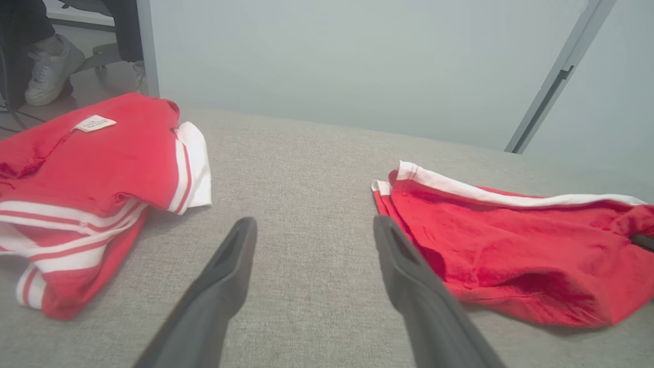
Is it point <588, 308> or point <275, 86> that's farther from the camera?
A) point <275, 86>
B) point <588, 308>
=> A) point <275, 86>
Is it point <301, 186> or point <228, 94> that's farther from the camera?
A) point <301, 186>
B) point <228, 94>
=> B) point <228, 94>
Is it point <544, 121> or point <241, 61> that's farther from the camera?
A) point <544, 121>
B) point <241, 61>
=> A) point <544, 121>
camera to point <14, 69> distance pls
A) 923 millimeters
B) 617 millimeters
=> A) 923 millimeters
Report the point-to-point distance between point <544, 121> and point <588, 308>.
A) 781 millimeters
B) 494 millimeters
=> A) 781 millimeters
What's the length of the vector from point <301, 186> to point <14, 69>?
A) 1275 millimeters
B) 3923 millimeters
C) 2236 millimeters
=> A) 1275 millimeters
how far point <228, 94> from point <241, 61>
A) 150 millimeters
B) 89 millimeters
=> B) 89 millimeters
